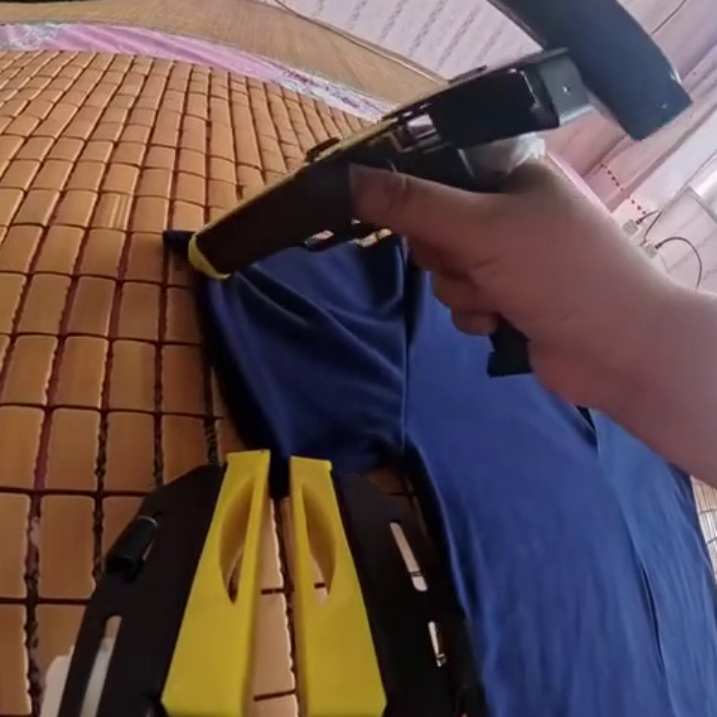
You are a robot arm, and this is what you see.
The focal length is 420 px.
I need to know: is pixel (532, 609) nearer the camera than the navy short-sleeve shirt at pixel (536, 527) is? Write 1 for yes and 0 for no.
1
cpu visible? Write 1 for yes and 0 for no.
0
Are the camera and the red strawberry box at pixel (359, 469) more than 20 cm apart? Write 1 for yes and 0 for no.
Not found.
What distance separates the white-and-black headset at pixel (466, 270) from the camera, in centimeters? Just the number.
White-and-black headset not visible.
